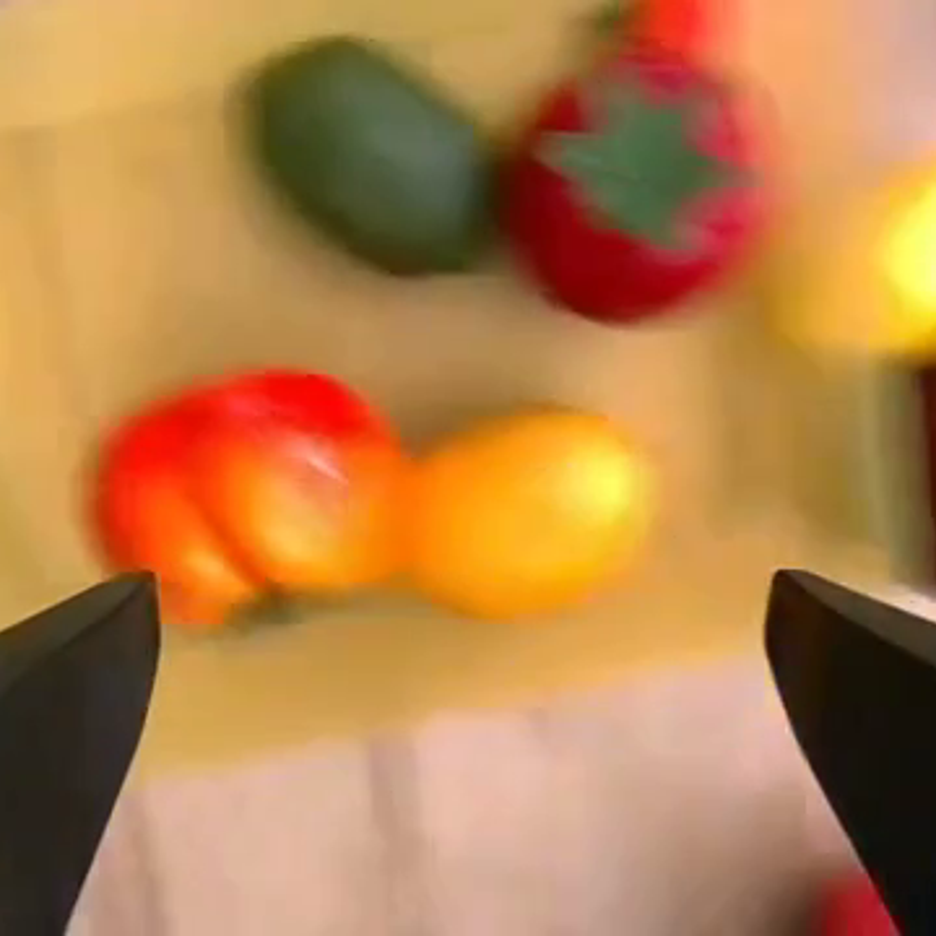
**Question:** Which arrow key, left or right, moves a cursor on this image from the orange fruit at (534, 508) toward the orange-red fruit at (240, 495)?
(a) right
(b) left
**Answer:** (b) left

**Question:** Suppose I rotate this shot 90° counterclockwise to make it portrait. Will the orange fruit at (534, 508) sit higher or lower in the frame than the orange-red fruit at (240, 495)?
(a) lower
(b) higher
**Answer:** (b) higher

